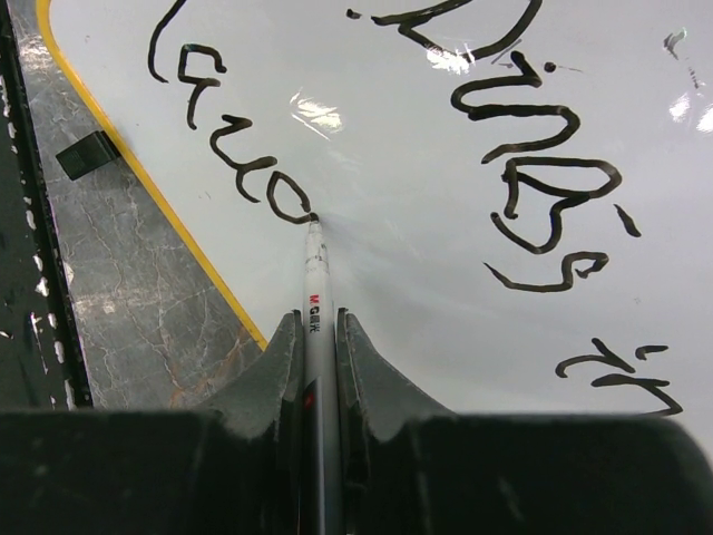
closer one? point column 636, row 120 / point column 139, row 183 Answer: Point column 636, row 120
